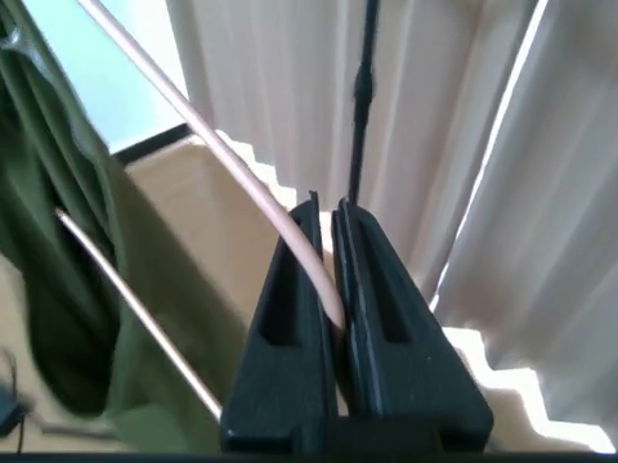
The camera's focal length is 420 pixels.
Tell me if point <319, 84> is nearer to the camera than 60 cm.
Answer:
No.
Estimate the distance between the camera and point <603, 257>.
Answer:
76.4 cm.
Estimate depth: point <133, 153>.
Answer:
178.5 cm.
What's the distance to point <496, 395> from the camera position?
Answer:
107.3 cm.
how far apart point <603, 257> and point <496, 395>
Answer:
48.6 cm.
